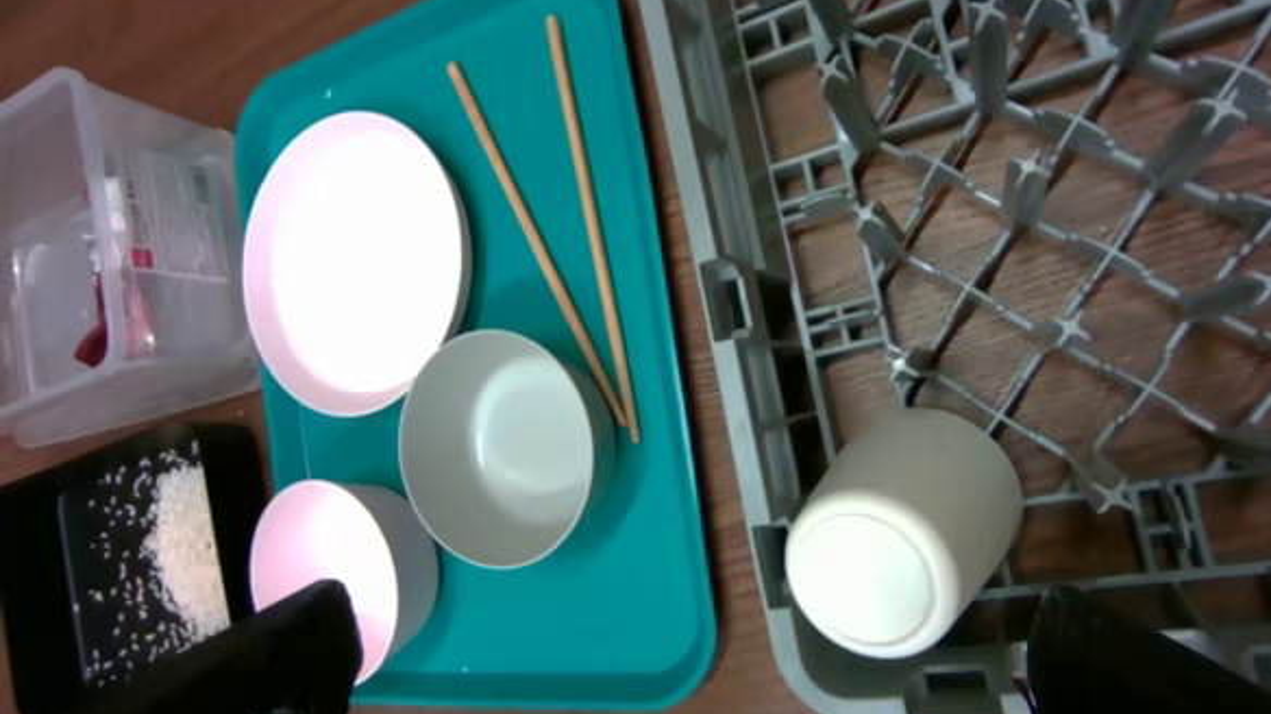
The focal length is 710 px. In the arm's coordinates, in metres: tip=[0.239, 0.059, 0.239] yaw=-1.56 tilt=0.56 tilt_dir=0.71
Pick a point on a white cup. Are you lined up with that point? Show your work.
White cup: at (904, 534)
Where the gripper would land: (859, 468)
Error right in the picture ≈ 0.016 m
Error up in the picture ≈ -0.017 m
Picture right, in the arm's axes = (cos(yaw), sin(yaw)) = (cos(-1.56), sin(-1.56)) = (0.011, -1.000)
Picture up, in the arm's axes = (-sin(yaw), cos(yaw)) = (1.000, 0.011)
Move = error right × picture right + error up × picture up = 0.016 × (0.011, -1.000) + (-0.017) × (1.000, 0.011) = (-0.017, -0.016) m
Target = tip + move = (0.239, 0.059) + (-0.017, -0.016) = (0.222, 0.043) m
Distance to move = √((-0.017)² + (-0.016)²) = 0.023 m
Lined up (within 0.02 m)? 0.023 ≥ 0.02, so no
